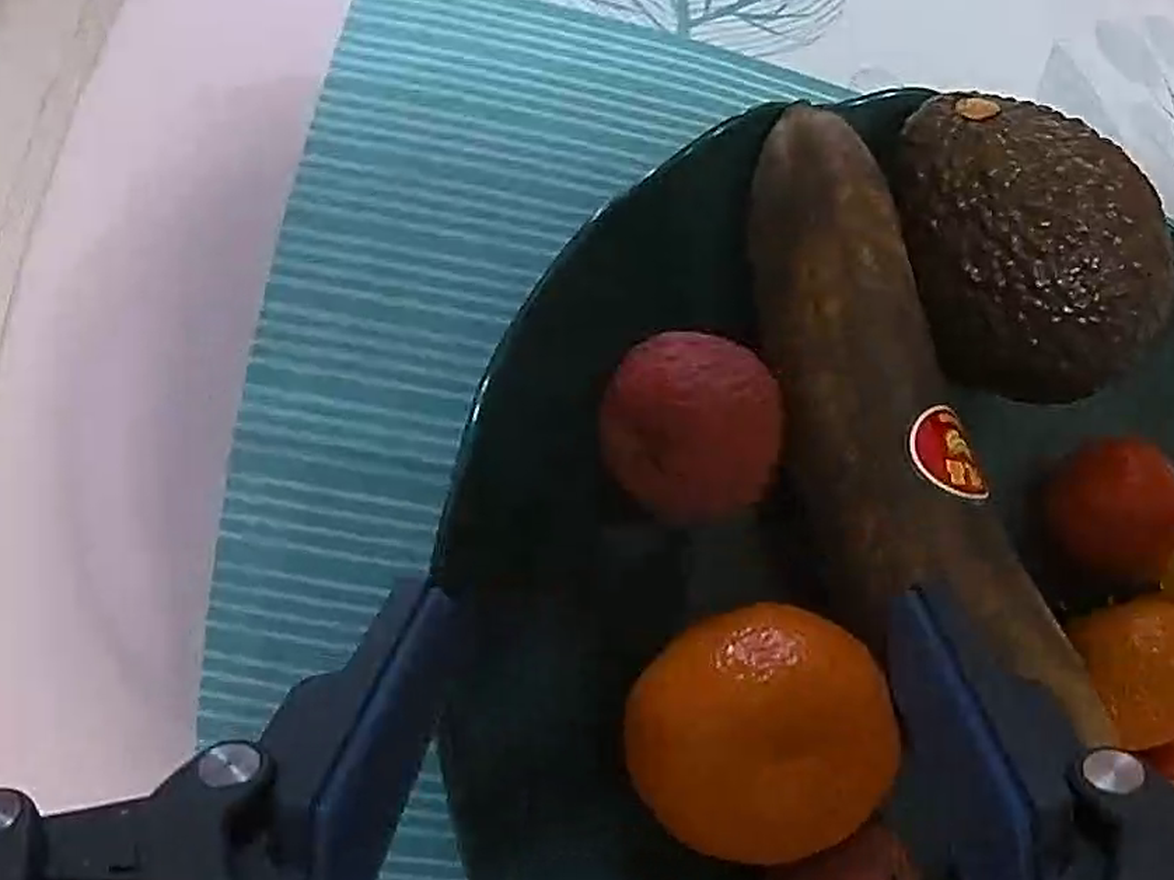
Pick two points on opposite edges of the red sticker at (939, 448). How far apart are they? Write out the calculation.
True size: about 1.7 cm
Opposite edges: (923, 412), (960, 497)
Size in pixels = sqrt((960 - 923)^2 + (497 - 412)^2) = 93 px
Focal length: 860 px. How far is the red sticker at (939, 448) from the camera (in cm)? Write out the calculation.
Depth = focal length * true size / size in pixels = 860 * 1.7 / 93 = 15.7 cm
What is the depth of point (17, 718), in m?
0.119
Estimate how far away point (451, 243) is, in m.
0.171
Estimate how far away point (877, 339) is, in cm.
15.1
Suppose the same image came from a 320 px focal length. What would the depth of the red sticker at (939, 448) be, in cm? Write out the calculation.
Depth = focal length * true size / size in pixels = 320 * 1.7 / 93 = 5.8 cm
